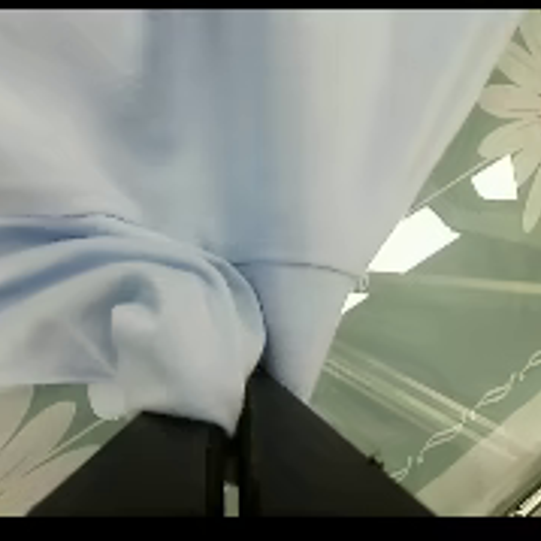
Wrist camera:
[INFO] pixel (436, 364) z-depth: 33.0 cm
[INFO] pixel (530, 472) camera range: 38.8 cm
[INFO] pixel (28, 457) vs pixel (433, 333) farther: pixel (433, 333)
[INFO] pixel (358, 355) vs pixel (476, 403) nearer: pixel (358, 355)
[INFO] pixel (445, 170) depth (from camera): 30.6 cm
[INFO] pixel (436, 364)–pixel (433, 333) distance: 1.5 cm
[INFO] distance from pixel (530, 472) to pixel (445, 170): 18.1 cm
